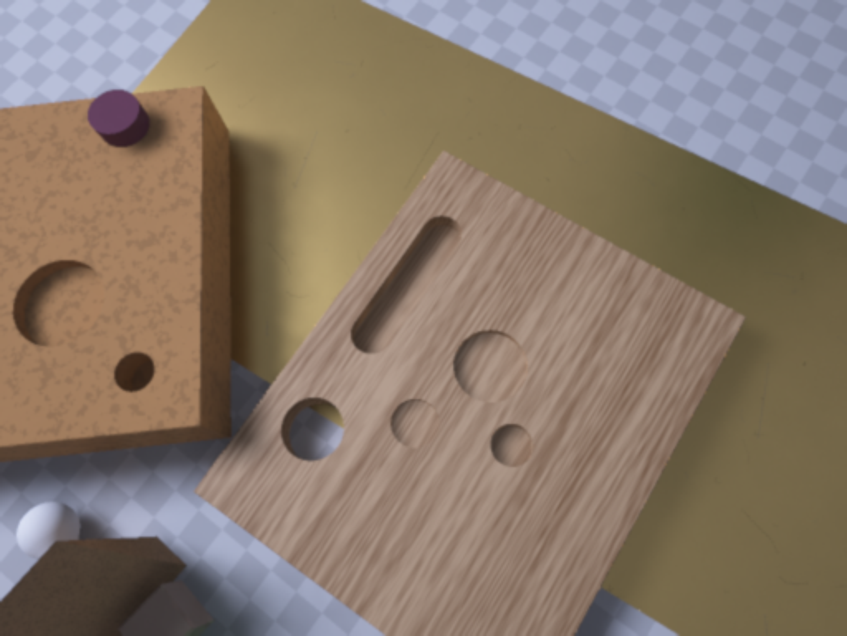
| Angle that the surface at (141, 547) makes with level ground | 90 deg |
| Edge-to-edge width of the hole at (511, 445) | 20 millimetres |
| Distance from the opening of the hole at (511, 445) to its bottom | 7 millimetres |
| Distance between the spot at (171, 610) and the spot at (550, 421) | 191 millimetres |
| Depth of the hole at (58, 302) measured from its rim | 9 millimetres |
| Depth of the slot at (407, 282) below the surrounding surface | 11 millimetres |
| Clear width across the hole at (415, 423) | 24 millimetres |
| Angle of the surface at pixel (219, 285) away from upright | 0 deg |
